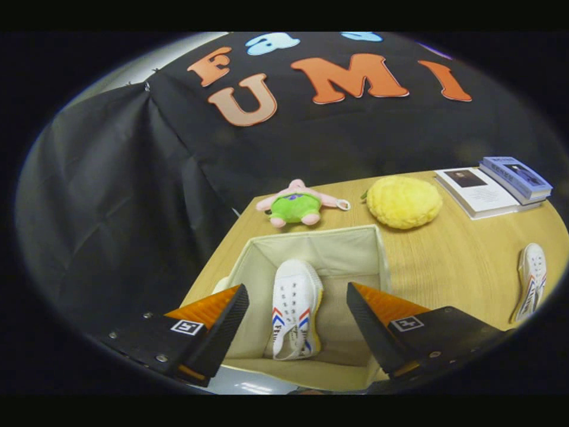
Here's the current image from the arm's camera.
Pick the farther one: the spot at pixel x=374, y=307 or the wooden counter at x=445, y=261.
The wooden counter at x=445, y=261
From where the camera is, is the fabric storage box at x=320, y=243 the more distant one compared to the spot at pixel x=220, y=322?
Yes
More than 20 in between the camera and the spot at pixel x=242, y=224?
Yes
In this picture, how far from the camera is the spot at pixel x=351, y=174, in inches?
Approx. 30.7 in
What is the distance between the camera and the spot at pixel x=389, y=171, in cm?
Approx. 71.3 cm
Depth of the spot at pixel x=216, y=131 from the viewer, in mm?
Approx. 809 mm
